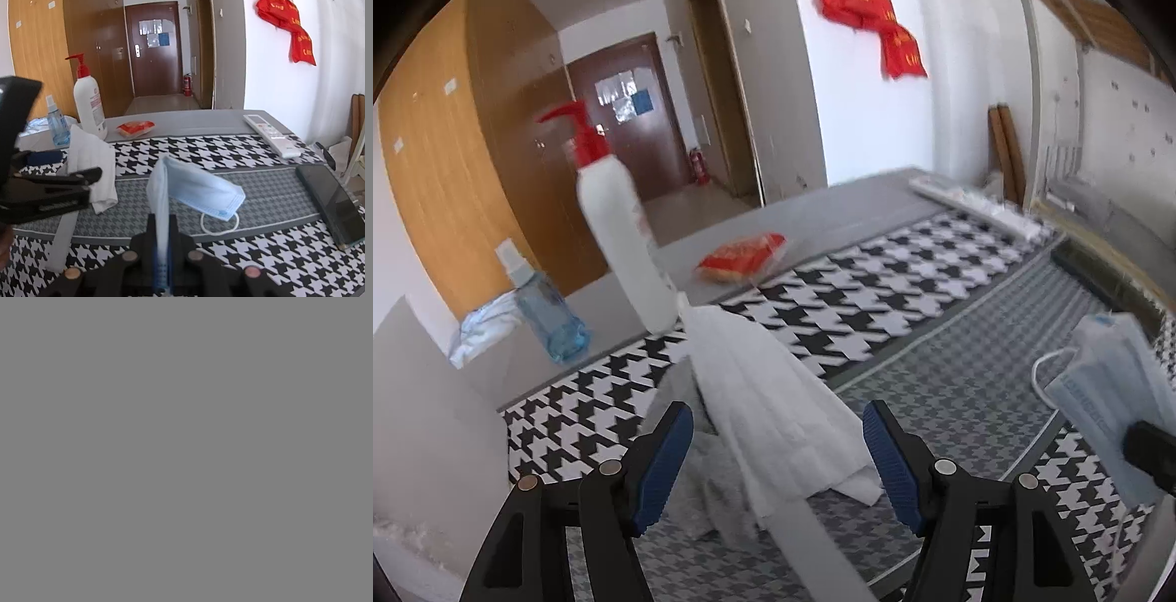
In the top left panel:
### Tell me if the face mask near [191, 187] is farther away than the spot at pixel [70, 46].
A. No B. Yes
A

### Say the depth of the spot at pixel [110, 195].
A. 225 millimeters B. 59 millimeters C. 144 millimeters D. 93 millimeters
A

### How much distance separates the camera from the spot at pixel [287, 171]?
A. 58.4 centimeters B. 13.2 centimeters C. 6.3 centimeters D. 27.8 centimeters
D

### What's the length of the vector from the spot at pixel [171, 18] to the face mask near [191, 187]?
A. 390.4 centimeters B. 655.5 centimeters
A

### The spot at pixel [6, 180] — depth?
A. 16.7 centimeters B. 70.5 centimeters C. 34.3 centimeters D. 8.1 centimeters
D

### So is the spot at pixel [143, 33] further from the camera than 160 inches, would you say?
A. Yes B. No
B

